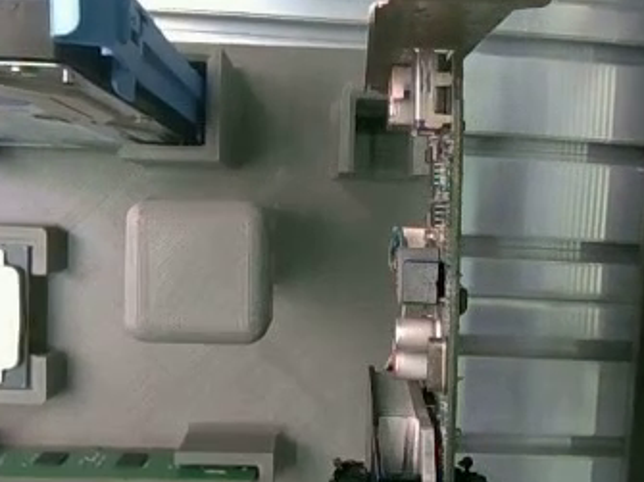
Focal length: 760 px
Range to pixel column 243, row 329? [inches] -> 6.0in
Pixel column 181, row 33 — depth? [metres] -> 0.298m
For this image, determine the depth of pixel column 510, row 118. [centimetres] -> 29.7cm
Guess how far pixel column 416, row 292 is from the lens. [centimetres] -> 14.3cm
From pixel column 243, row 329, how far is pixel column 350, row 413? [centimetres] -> 15.3cm
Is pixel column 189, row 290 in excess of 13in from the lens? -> No
